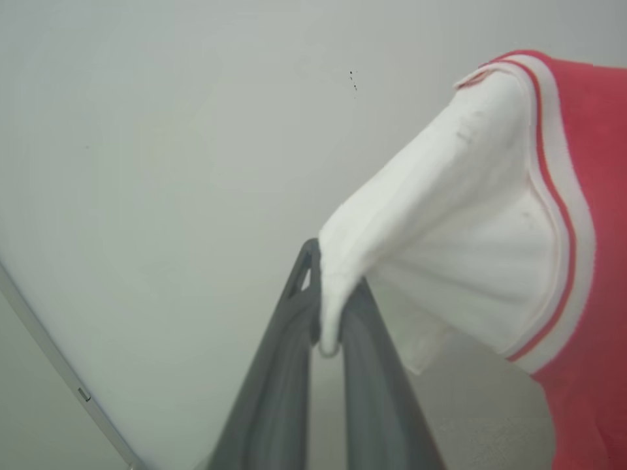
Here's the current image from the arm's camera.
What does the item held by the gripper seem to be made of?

Fabric

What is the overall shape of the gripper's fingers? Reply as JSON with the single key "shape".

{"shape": "long and tapered"}

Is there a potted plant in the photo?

No, there isn't.

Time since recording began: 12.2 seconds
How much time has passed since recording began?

12.2 seconds have passed since recording began.

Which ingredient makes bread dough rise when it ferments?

Yeast

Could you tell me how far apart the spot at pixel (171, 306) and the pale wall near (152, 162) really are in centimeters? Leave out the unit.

28.9

